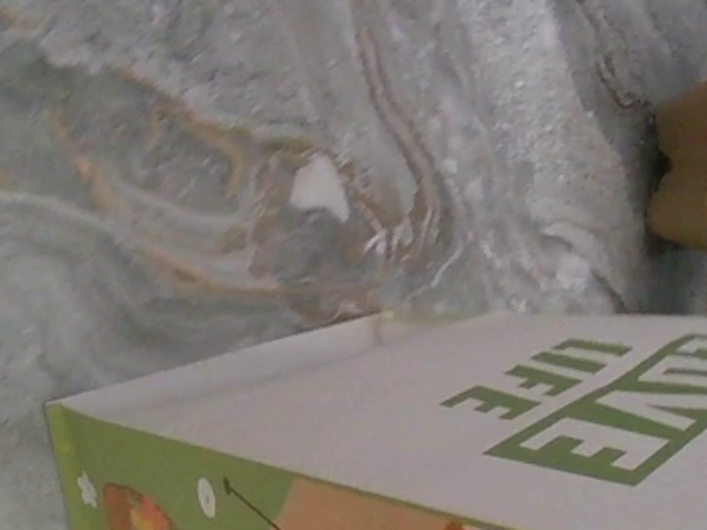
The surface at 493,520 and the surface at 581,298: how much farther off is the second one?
235 millimeters
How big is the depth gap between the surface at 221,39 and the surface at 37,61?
31 millimeters
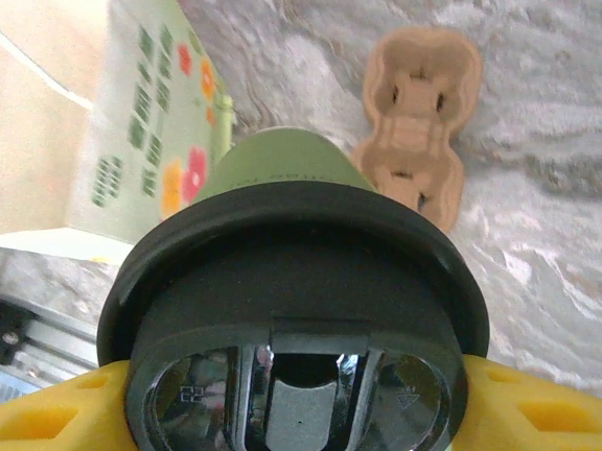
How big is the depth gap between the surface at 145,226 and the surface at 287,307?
221 millimeters
